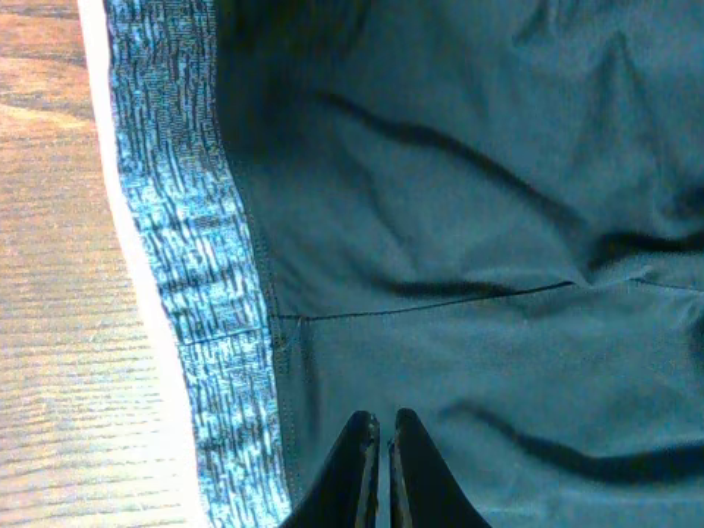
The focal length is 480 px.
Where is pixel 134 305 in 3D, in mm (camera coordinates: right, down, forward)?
(-86, 16, 191)

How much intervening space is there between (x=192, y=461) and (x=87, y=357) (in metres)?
0.059

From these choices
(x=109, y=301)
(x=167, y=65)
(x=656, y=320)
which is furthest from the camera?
(x=656, y=320)

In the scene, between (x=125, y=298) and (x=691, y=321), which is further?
(x=691, y=321)

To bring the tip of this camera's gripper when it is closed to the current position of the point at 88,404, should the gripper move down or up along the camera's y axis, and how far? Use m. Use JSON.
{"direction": "down", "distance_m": 0.022}

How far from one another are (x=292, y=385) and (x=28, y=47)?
6.24 inches

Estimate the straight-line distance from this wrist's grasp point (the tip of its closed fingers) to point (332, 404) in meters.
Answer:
0.115

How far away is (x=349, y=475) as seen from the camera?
7.1 centimetres

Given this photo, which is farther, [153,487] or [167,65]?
[153,487]

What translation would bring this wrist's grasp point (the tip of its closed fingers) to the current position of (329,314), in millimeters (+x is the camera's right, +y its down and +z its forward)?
(-13, -13, 106)

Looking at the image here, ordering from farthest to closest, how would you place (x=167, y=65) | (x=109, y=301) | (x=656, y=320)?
1. (x=656, y=320)
2. (x=109, y=301)
3. (x=167, y=65)

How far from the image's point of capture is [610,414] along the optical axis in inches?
8.71

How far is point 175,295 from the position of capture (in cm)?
17.4

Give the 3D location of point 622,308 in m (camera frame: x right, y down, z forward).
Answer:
(0.124, 0.020, 0.211)

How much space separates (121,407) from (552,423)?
190mm

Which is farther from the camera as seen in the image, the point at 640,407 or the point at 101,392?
the point at 640,407

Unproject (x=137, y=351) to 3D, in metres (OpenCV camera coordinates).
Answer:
(-0.086, 0.035, 0.194)

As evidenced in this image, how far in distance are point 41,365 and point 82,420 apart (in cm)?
2.7

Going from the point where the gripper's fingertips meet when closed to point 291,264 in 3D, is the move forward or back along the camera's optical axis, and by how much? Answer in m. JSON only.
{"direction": "forward", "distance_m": 0.100}

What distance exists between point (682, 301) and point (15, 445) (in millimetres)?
292

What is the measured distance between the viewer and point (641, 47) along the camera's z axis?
196mm

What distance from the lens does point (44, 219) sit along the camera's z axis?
0.596 ft

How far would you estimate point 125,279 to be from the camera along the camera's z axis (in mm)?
188

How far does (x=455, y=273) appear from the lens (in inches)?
7.98

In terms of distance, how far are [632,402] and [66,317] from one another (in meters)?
0.252

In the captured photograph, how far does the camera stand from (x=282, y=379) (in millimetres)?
202

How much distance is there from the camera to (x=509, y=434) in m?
0.217
